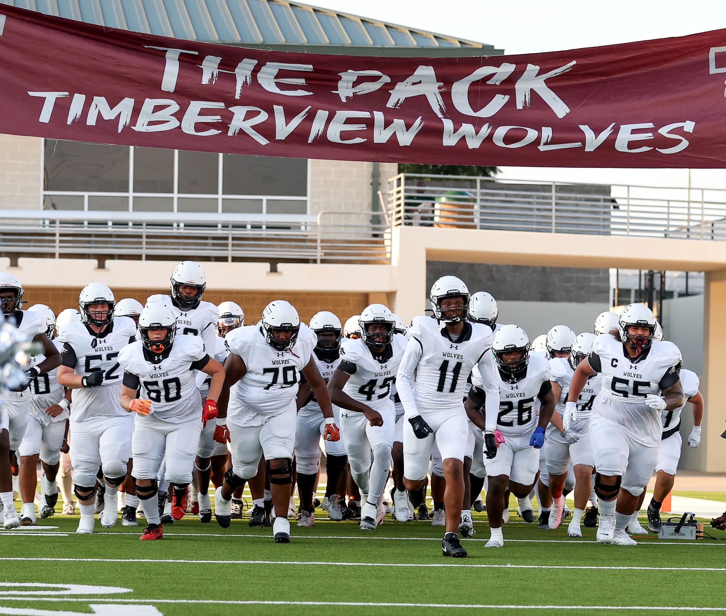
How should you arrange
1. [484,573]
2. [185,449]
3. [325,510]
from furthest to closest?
1. [325,510]
2. [185,449]
3. [484,573]

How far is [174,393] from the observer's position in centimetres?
1733

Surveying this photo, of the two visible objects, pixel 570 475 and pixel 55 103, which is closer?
pixel 55 103

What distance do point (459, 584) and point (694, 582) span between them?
1.64m

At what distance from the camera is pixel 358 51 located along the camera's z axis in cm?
4291

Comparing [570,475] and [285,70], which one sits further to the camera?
[570,475]

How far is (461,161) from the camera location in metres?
15.5

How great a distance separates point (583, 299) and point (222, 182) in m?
14.0

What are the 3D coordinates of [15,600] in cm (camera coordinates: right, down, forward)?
(-176, 148, 1105)

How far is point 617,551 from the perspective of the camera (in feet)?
55.3

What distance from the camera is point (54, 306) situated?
4303 cm

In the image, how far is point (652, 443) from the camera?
18.3 m

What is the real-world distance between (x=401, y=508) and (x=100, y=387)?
419 cm

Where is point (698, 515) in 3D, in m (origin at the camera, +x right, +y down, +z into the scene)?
(3.90, 2.41, 25.33)

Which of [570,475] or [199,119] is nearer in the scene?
[199,119]

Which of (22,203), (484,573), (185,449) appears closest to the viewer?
(484,573)

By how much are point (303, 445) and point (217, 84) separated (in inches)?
263

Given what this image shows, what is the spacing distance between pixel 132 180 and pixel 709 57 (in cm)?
2984

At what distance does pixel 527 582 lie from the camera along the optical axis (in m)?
13.1

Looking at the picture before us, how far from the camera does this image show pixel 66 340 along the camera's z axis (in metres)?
18.9

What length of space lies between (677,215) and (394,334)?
2192 centimetres

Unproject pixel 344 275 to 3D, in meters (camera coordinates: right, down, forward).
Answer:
(-0.34, -0.59, 39.69)

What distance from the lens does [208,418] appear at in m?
16.4
